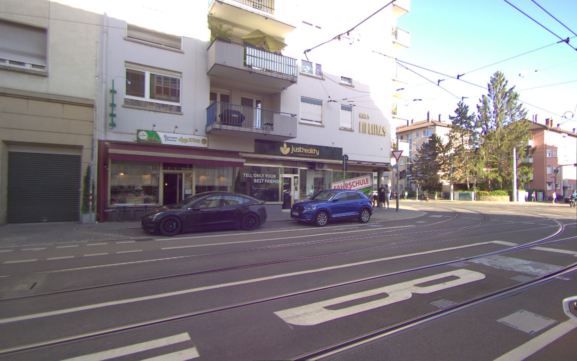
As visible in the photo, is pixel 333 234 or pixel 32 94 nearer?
pixel 333 234

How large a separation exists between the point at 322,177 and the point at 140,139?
1154cm

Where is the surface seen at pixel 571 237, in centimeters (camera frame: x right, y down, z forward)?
(852, 160, 899)

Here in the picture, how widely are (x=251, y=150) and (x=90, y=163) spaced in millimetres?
7079

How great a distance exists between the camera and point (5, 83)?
10653 millimetres

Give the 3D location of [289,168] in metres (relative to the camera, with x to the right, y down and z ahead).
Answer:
(-0.07, -0.99, 21.42)

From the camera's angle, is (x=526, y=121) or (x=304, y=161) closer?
(x=304, y=161)

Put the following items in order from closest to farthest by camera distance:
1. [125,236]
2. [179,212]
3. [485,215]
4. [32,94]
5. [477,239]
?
[477,239]
[125,236]
[179,212]
[32,94]
[485,215]

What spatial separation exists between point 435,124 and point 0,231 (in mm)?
66024

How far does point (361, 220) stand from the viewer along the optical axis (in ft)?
46.4

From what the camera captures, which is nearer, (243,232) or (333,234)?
(333,234)

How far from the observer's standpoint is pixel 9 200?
36.0ft

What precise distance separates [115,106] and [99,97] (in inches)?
24.2

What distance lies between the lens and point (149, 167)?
13.8 m

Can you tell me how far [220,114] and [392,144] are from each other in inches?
597

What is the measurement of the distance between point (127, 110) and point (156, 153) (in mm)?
2232

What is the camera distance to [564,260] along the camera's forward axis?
613cm

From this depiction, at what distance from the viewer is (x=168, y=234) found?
9.95 metres

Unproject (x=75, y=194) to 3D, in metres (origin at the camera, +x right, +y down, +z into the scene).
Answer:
(-8.73, 0.45, 12.00)

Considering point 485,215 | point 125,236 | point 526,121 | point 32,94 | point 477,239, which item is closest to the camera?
point 477,239

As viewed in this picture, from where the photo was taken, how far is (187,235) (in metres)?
9.64

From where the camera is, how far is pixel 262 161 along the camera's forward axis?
16.7 metres

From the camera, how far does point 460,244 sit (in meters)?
7.75
